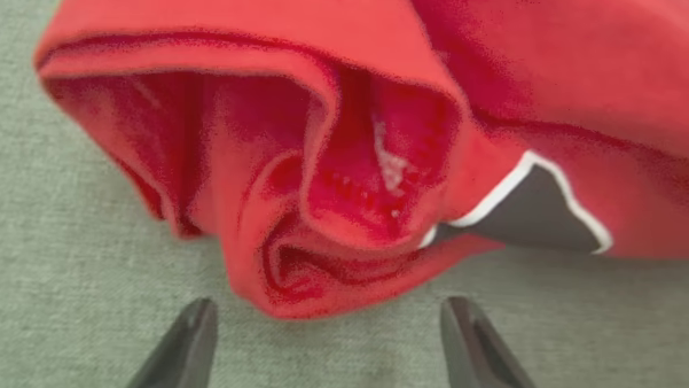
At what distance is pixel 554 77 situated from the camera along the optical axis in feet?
0.401

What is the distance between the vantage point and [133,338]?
0.119 m

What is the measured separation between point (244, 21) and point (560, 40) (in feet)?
0.222

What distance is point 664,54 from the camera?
0.387 feet

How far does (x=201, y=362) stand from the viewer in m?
0.092

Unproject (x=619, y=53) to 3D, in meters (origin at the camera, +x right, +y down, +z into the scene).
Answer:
(0.055, -0.028, 0.119)

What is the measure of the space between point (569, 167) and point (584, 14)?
31 mm

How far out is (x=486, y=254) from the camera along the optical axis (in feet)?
0.504

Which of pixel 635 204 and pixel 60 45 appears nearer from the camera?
pixel 60 45

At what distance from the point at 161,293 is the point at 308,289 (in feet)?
0.135

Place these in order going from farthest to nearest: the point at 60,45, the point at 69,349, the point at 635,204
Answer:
the point at 635,204
the point at 69,349
the point at 60,45

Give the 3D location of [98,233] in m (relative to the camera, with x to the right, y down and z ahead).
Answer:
(-0.060, 0.009, 0.133)

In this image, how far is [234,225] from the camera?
10.3 centimetres

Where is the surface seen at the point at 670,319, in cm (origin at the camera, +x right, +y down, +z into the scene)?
(9.2, 3.5, 15.5)

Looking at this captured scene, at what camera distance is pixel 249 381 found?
0.118 metres

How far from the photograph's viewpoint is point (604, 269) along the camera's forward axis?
6.31 inches

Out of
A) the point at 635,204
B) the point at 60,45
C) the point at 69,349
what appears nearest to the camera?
the point at 60,45

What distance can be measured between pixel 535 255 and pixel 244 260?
92 millimetres

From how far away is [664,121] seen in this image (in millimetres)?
119

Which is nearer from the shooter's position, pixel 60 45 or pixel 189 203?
pixel 60 45

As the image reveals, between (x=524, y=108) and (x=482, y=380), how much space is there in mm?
67
